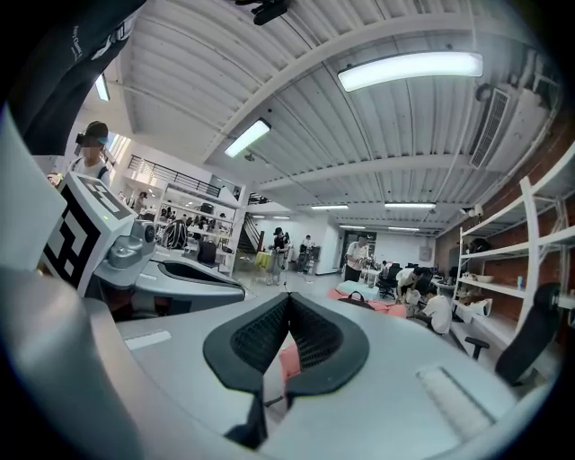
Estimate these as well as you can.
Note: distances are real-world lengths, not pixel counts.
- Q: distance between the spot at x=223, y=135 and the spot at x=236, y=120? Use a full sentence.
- As the crow flies, the spot at x=223, y=135 to the spot at x=236, y=120 is 0.49m.
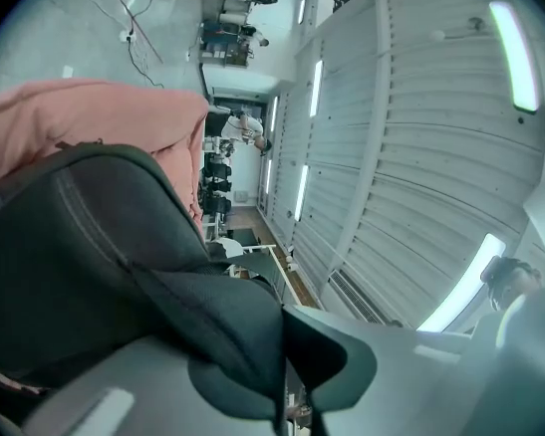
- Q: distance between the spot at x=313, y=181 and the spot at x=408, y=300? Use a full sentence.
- As the crow flies, the spot at x=313, y=181 to the spot at x=408, y=300 is 2.93m.
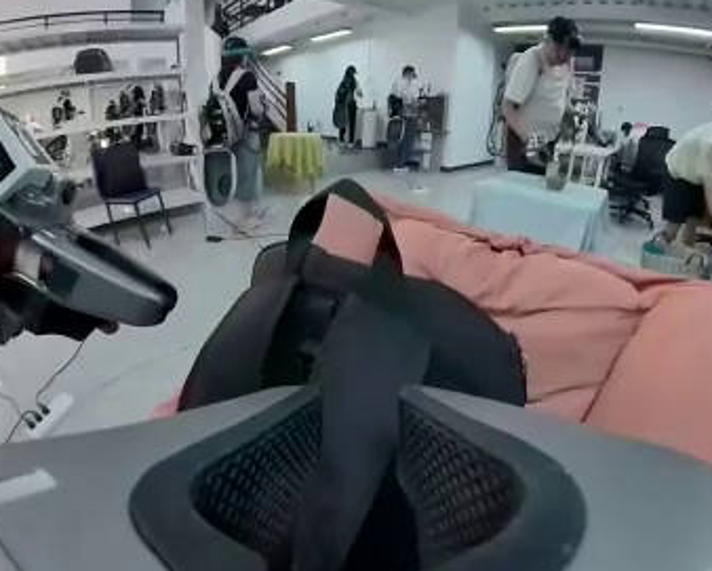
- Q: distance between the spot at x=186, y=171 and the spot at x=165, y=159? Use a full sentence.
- As the crow flies, the spot at x=186, y=171 to the spot at x=165, y=159 is 0.63m.
